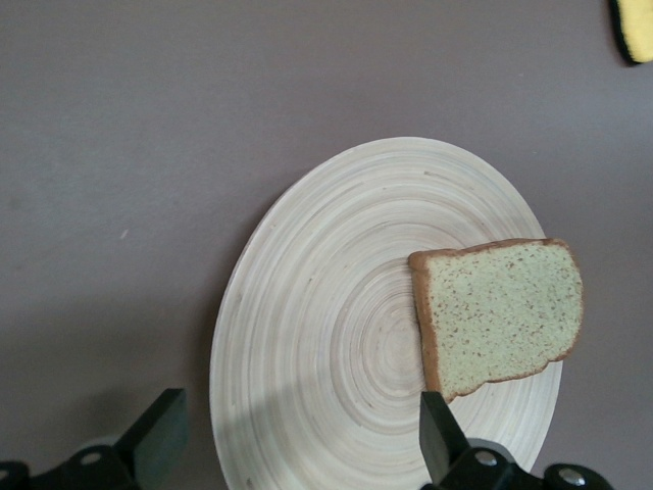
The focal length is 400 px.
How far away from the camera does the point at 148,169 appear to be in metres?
0.228

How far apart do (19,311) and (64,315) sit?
19 millimetres

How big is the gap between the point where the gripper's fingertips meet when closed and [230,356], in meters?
0.064

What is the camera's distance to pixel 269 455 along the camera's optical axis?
0.763 feet

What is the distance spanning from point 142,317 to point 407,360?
0.189 meters

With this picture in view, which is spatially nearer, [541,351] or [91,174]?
[91,174]

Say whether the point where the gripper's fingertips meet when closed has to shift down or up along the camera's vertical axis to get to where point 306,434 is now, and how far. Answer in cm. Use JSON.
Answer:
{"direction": "down", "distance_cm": 5.7}

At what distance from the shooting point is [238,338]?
0.707 ft

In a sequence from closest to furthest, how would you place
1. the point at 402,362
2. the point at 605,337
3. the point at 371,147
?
the point at 371,147 → the point at 402,362 → the point at 605,337

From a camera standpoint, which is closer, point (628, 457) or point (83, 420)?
point (83, 420)

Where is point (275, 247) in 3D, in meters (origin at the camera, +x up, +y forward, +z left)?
(0.001, 0.227, 0.031)

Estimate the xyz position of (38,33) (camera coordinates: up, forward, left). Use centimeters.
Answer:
(11.2, 20.3, 15.1)

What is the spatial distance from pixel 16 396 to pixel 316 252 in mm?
175

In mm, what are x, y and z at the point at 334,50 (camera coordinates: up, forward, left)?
(144, 285, -3)

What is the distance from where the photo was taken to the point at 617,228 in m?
0.458

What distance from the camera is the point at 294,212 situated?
0.757 ft

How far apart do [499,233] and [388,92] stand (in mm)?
146

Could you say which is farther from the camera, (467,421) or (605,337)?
(605,337)

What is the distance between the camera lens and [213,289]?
0.247 m

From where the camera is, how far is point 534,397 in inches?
13.06

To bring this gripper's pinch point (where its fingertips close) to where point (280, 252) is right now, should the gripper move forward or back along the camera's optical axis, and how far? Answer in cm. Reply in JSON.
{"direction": "forward", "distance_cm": 6.6}

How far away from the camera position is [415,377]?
1.000ft

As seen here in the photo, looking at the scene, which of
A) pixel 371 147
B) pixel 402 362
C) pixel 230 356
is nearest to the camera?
pixel 230 356

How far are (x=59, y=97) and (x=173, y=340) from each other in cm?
14.7

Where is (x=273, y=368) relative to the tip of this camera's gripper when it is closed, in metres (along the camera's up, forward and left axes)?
(-0.009, 0.075, 0.023)

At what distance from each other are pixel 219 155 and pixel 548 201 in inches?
12.91

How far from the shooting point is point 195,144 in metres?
0.240
